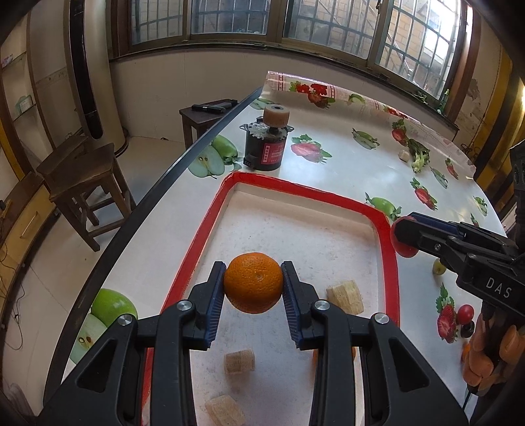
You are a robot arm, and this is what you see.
Which side of the tan roller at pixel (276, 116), left or right in the camera view, faces away from the tomato at pixel (405, 250)?
Options: right | left
left
If the camera fired its flash, would the tomato at pixel (405, 250) catch less of that light than the tan roller?
Options: yes | no
no
If y increases upward from the bottom of the image, is the y of the tan roller minus the y of the orange at pixel (252, 277) negative or positive?
Options: negative | positive
positive
Split the photo with one vertical cut so the tan roller and the tomato at pixel (405, 250) land in different parts: is the tan roller in the right or left part?
Options: right | left
left
